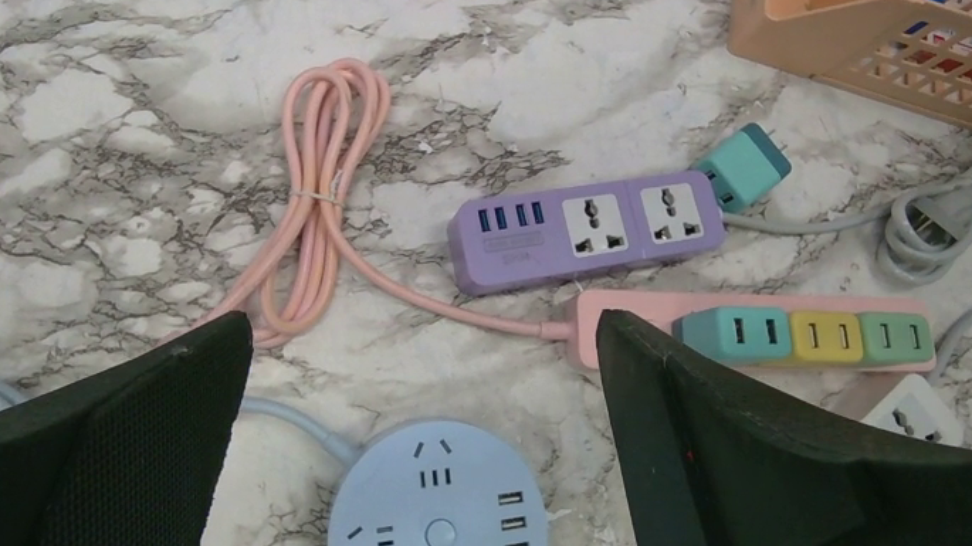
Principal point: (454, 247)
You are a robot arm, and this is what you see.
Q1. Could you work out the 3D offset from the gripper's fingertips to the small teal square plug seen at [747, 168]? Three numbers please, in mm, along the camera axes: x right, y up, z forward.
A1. (190, 68, 232)

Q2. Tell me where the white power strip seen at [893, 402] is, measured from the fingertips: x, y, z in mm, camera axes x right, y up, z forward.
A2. (263, -71, 205)

